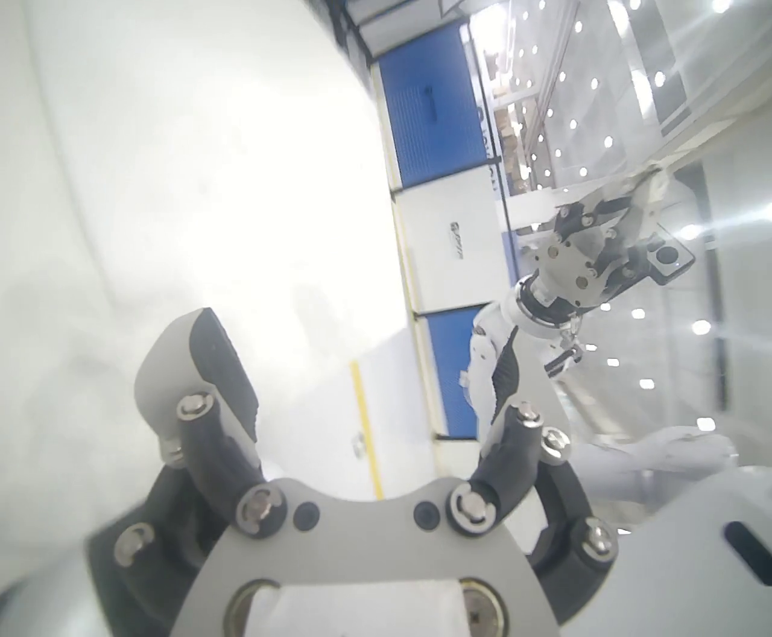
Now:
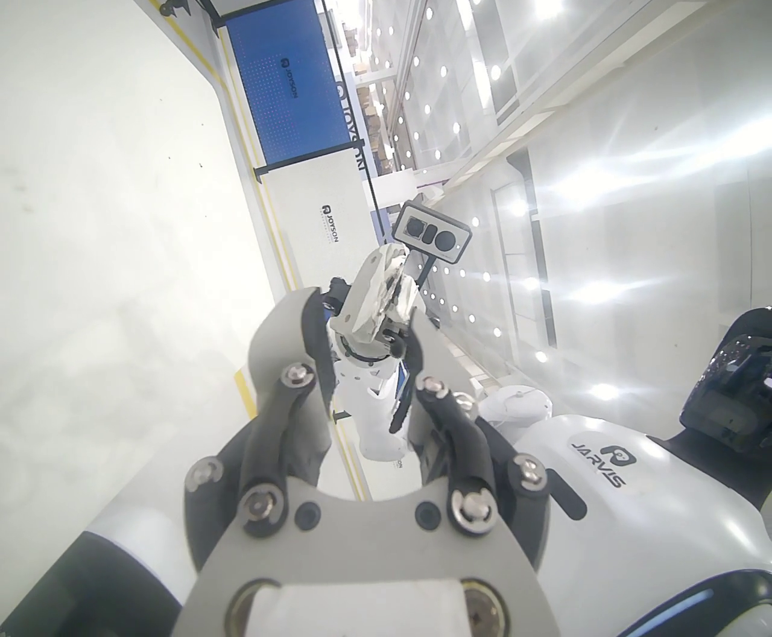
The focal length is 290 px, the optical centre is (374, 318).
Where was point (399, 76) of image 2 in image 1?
[542, 93]
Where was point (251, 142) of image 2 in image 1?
[390, 166]
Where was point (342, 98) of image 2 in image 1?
[482, 119]
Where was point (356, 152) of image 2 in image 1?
[490, 171]
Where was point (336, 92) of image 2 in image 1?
[476, 115]
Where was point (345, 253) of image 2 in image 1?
[468, 271]
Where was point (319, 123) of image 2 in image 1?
[456, 144]
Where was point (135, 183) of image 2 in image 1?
[317, 170]
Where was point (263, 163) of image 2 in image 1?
[399, 185]
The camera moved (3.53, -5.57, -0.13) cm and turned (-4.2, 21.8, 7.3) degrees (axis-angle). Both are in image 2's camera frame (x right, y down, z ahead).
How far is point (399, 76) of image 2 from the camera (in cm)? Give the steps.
Match in image 1: (542, 93)
Lens distortion: too large to triangulate
Estimated depth ≈ 554.4 cm
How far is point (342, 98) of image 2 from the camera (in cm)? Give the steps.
Match in image 1: (482, 119)
Lens distortion: small
Corrected for the turn = (482, 119) rotated by (4.2, -21.8, -7.3) degrees = (343, 92)
Parallax in y = 92 - 98 = -6 px, too small to triangulate
Estimated depth ≈ 281.1 cm
